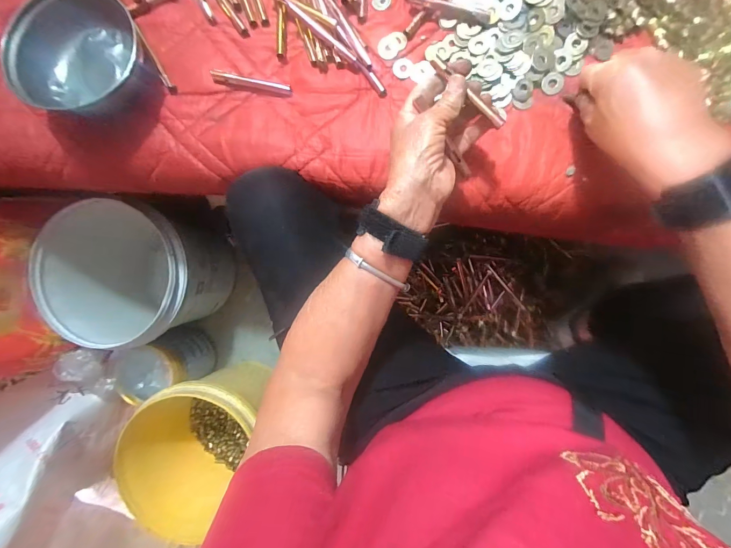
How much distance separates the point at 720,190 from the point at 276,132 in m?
0.382

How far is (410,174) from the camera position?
278 mm

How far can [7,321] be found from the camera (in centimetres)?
61.6

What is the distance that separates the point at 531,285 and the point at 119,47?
761 mm

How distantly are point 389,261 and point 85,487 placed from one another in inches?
44.55

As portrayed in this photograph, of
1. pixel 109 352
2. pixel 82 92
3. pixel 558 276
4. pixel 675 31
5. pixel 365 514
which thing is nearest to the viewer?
pixel 365 514

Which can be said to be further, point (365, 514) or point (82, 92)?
point (82, 92)

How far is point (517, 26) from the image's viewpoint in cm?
35.4

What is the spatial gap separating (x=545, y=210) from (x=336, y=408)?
0.305m

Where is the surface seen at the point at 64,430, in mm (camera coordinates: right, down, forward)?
(-607, 317, 668)

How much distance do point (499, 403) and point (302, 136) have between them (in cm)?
36.0

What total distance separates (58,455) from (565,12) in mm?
1094

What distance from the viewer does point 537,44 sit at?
0.354m

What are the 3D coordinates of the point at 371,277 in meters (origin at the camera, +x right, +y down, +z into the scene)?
(0.006, 0.003, 0.300)

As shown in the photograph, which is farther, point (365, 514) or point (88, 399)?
point (88, 399)

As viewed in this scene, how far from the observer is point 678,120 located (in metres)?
0.243

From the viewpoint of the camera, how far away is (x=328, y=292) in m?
0.308

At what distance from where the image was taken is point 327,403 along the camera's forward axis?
0.289 metres

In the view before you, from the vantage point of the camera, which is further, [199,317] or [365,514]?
[199,317]

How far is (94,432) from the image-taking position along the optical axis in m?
0.738

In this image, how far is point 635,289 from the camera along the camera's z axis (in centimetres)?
66.3

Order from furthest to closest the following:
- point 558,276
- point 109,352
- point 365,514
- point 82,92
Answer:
1. point 558,276
2. point 109,352
3. point 82,92
4. point 365,514

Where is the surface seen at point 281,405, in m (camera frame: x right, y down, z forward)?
(-0.073, 0.115, 0.289)
